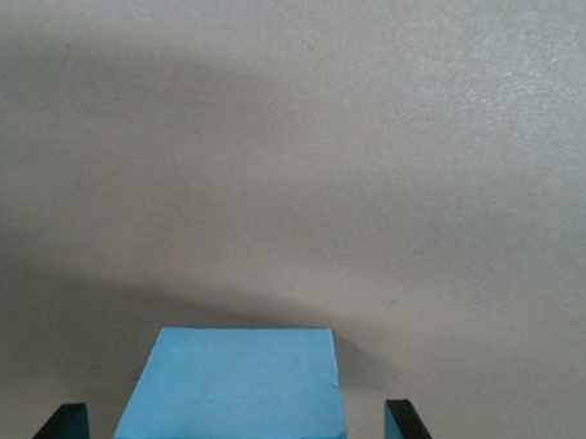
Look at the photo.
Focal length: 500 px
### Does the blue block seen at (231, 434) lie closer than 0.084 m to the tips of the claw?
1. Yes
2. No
1.

